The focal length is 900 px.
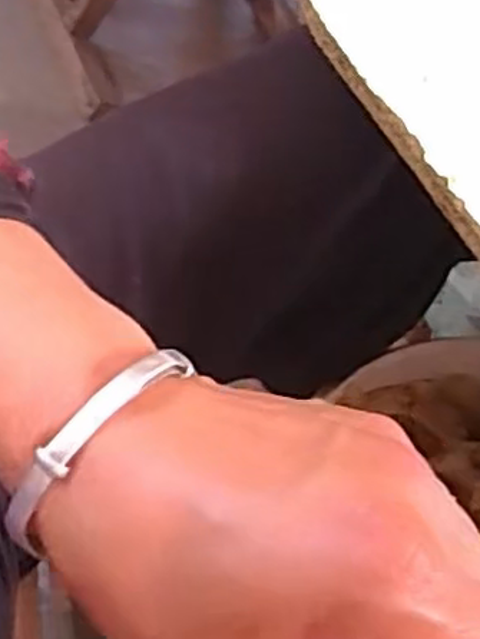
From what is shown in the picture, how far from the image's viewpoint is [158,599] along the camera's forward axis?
0.191 m

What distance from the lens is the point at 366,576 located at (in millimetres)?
181

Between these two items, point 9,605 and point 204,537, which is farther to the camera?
point 9,605

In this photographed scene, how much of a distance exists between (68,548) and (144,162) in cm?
22.4

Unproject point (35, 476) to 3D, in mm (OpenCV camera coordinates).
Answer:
(-45, 34, 201)

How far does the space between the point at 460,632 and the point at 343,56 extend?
0.254m

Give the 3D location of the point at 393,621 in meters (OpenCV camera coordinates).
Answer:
(0.030, 0.058, 0.181)

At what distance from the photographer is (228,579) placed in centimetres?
18.6

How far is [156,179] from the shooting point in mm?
389

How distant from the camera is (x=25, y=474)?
203 millimetres

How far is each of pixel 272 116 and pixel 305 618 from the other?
9.92 inches

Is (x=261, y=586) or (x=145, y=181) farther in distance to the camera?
(x=145, y=181)

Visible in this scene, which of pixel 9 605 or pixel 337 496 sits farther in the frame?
pixel 9 605

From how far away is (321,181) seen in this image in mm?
390

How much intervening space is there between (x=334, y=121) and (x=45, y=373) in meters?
0.223

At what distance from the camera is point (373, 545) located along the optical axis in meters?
0.184

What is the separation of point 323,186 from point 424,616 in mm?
239

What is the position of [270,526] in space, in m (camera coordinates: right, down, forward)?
(0.006, 0.042, 0.188)

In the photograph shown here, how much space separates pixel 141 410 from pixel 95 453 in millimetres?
14

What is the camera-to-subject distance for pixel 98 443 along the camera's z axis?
0.201m

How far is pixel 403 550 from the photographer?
0.601ft
